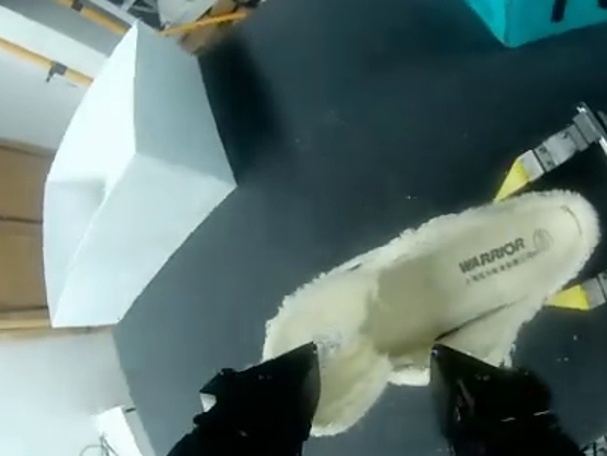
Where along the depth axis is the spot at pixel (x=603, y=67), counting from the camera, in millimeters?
180 mm
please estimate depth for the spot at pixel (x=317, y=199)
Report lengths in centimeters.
30 cm
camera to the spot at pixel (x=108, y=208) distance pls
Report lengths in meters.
0.28 m
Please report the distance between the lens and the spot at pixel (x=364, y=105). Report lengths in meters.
0.30 m
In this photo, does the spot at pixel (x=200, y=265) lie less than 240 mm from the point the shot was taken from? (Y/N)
N
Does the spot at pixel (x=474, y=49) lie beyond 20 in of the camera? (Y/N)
N
